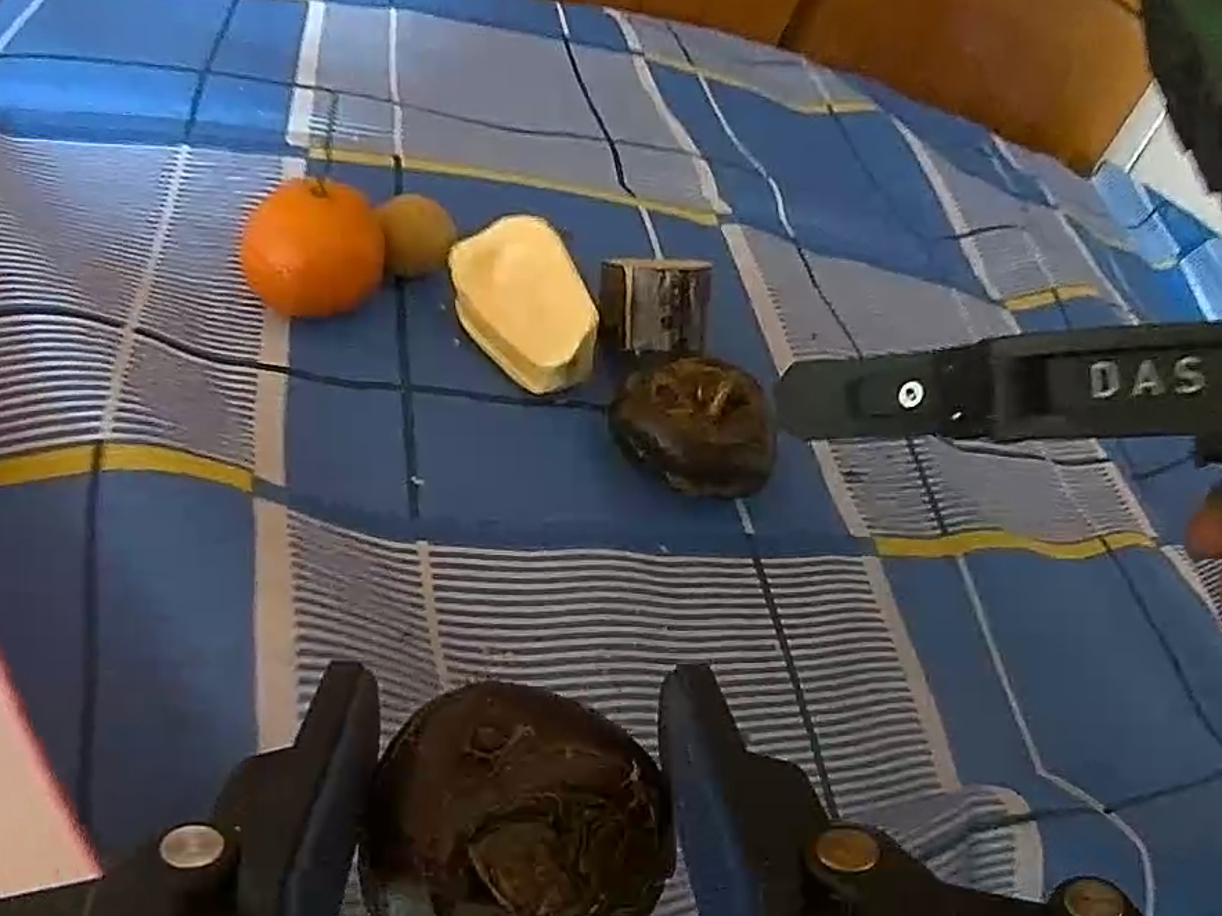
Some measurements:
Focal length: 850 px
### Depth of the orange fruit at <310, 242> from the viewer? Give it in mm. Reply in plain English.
Looking through the camera, the orange fruit at <310, 242> is about 218mm away.

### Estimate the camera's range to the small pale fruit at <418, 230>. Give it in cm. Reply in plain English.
Measured from the camera, the small pale fruit at <418, 230> is 25.0cm away.

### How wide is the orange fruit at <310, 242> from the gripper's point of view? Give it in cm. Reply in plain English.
The span of the orange fruit at <310, 242> from edge to edge is 4.1cm.

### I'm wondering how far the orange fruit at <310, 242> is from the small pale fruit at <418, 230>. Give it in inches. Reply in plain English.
Measured in 3D, the distance from the small pale fruit at <418, 230> to the orange fruit at <310, 242> is 1.7in.

